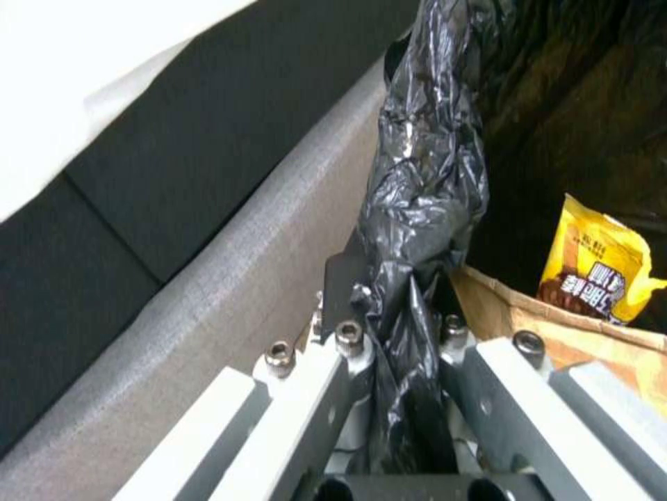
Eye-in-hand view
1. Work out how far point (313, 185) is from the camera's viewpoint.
Point (313, 185) sits about 0.367 m away.
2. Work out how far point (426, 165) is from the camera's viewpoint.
Point (426, 165) sits about 0.112 m away.
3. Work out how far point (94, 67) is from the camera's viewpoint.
Point (94, 67) sits about 0.186 m away.
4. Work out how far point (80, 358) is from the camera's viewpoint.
Point (80, 358) sits about 0.280 m away.
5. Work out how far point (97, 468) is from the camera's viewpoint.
Point (97, 468) sits about 0.322 m away.
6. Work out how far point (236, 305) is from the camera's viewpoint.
Point (236, 305) sits about 0.338 m away.
